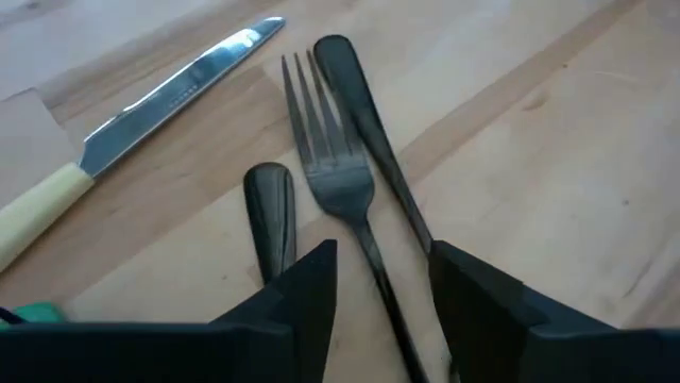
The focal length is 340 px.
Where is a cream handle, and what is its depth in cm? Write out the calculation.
Location: (29, 214)
Edges: (20, 196), (47, 226)
Size in the image = sqrt((47 - 20)^2 + (226 - 196)^2) = 40 px
True size: about 1.5 cm
Depth = focal length * true size / size in the image = 340 * 1.5 / 40 = 12.8 cm
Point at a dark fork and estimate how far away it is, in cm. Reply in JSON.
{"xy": [334, 161], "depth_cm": 14.4}
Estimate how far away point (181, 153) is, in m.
0.142
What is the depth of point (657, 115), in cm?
17.6
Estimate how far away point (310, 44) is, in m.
0.167
